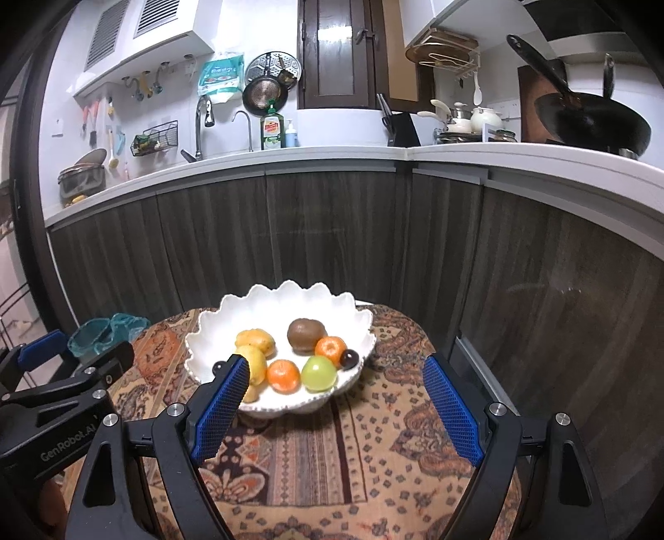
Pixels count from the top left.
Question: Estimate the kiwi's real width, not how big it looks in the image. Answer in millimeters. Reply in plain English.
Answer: About 52 millimetres.

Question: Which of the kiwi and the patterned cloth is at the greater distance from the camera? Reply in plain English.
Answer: The kiwi is more distant.

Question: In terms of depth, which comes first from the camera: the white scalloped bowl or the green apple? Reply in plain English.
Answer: The green apple is nearer the lens.

